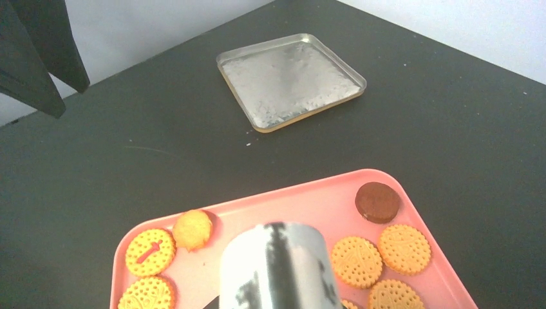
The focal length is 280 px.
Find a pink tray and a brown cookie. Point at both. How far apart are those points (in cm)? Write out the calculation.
Pink tray: pixel (317, 201), depth: about 30.9 cm
Brown cookie: pixel (378, 201), depth: about 28.9 cm
Difference across the image: about 6.0 cm
Depth difference = 30.9 - 28.9 = 2.0 cm
Total distance = sqrt(difference across the image^2 + depth difference^2) = sqrt(6.0^2 + 2.0^2) = 6.3 cm
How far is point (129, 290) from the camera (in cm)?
25.0
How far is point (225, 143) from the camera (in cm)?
36.9
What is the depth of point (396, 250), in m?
0.263
